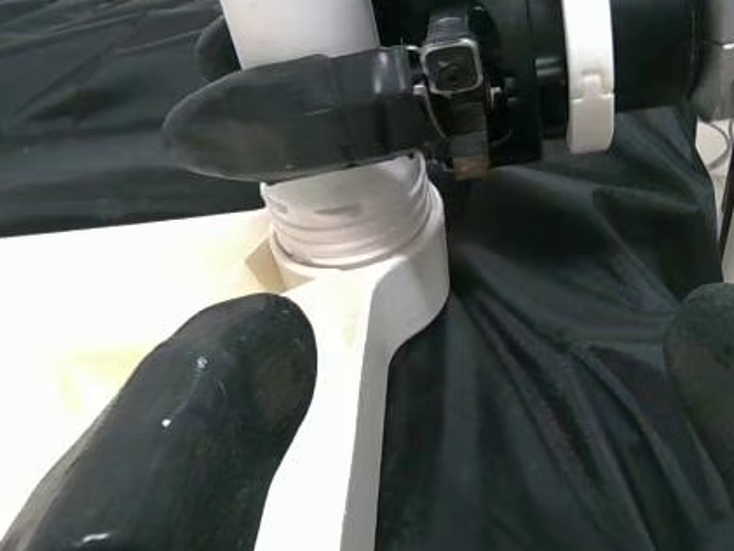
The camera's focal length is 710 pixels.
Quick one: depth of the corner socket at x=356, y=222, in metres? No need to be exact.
0.20 m.
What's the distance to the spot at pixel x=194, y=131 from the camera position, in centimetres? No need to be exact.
The depth is 17 cm.
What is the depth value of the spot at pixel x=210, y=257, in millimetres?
Looks like 235 mm.
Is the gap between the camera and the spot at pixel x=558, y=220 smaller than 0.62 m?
Yes.
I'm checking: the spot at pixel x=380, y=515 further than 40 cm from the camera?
No.
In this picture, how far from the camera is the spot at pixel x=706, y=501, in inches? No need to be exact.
7 in, roughly.
